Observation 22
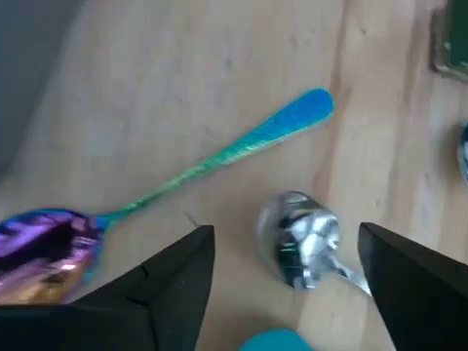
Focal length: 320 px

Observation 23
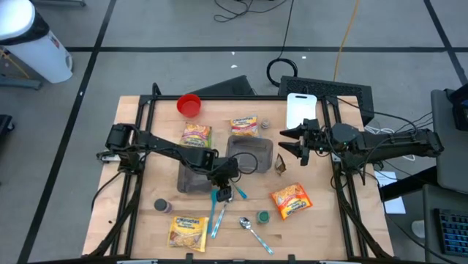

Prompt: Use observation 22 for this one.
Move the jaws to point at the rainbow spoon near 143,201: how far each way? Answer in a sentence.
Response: 0.057 meters left and 0.001 meters up should do it.

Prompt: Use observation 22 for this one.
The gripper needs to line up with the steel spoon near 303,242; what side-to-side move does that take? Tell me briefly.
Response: Close to 0.010 meters right.

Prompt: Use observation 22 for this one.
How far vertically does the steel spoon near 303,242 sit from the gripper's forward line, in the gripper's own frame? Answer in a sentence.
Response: Moving 0.014 meters down aligns it.

